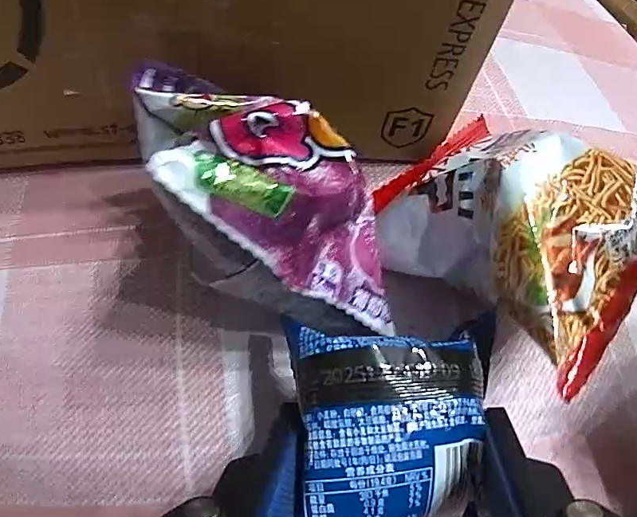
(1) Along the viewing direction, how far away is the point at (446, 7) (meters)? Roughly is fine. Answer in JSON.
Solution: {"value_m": 0.15}
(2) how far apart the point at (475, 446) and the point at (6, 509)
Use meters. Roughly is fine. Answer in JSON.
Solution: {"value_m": 0.14}
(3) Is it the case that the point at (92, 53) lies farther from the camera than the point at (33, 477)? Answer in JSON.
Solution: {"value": true}
